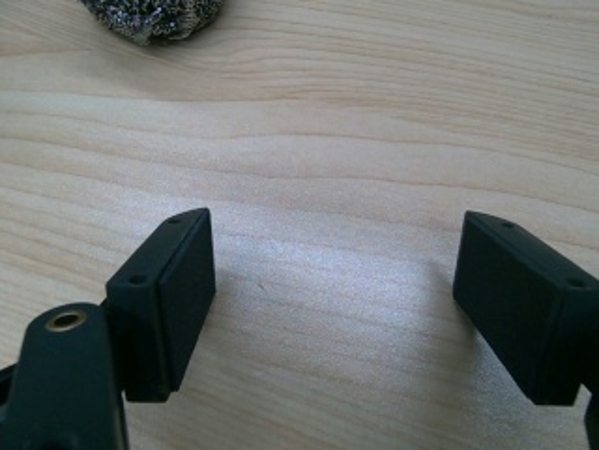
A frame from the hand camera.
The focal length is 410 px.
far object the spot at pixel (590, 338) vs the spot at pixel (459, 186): The spot at pixel (459, 186).
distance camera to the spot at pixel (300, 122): 13.5 centimeters.
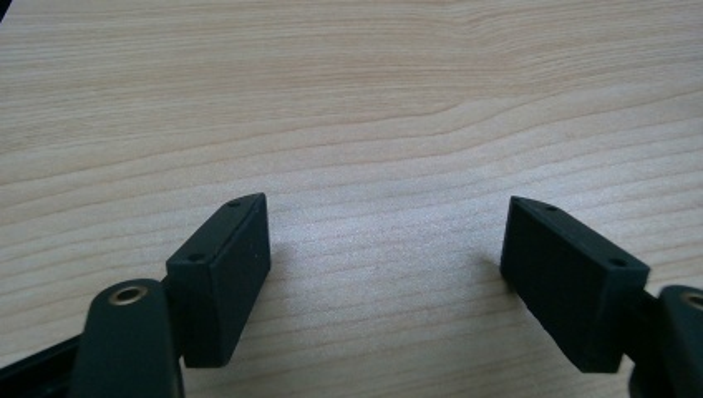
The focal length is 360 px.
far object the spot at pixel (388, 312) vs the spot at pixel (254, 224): The spot at pixel (388, 312).
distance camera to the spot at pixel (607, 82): 14.5 centimeters.
